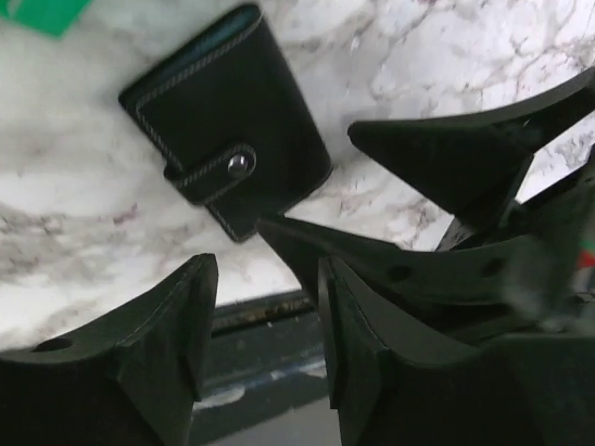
Query: Does the wallet have a width larger than 20 centimetres?
Result: no
